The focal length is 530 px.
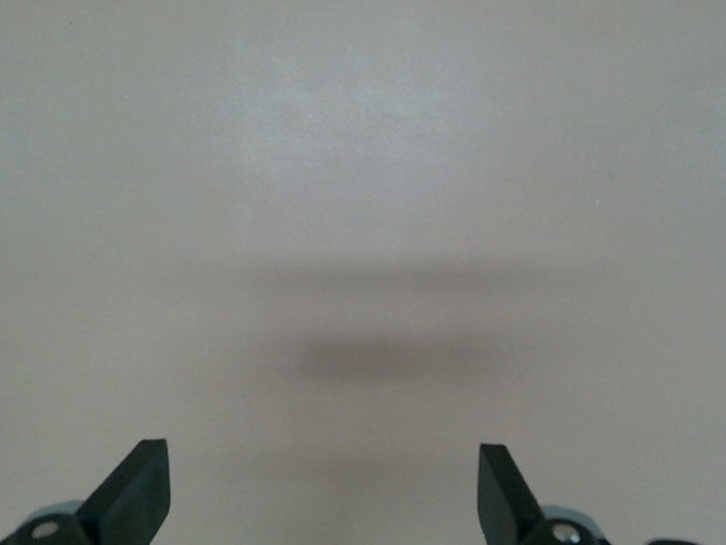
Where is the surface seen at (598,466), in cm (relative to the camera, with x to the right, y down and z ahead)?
(26.0, 21.4, 58.1)

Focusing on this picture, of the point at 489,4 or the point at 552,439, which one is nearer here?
the point at 489,4

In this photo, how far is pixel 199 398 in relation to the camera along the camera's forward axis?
0.569m

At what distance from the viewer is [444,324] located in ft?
1.819

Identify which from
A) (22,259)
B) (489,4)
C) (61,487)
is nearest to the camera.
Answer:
(489,4)

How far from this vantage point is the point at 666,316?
0.553 meters

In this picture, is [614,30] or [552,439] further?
[552,439]

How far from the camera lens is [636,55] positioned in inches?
19.99

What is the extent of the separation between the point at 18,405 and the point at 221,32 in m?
0.451

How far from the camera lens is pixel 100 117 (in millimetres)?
519

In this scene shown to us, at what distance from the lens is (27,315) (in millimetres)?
553

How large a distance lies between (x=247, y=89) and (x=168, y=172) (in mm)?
115

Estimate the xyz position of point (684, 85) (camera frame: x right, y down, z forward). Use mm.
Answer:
(318, -185, 512)

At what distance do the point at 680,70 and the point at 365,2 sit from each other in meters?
0.316

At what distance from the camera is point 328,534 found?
0.596 meters

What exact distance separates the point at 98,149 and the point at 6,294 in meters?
0.186

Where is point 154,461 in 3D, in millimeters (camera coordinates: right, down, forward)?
(-55, 50, 140)

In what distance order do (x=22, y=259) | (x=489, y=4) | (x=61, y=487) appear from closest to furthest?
(x=489, y=4) → (x=22, y=259) → (x=61, y=487)

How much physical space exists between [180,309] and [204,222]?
96 millimetres

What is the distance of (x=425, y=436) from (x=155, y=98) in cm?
44.8

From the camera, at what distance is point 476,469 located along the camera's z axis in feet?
1.910

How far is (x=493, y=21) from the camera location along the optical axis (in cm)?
50.3
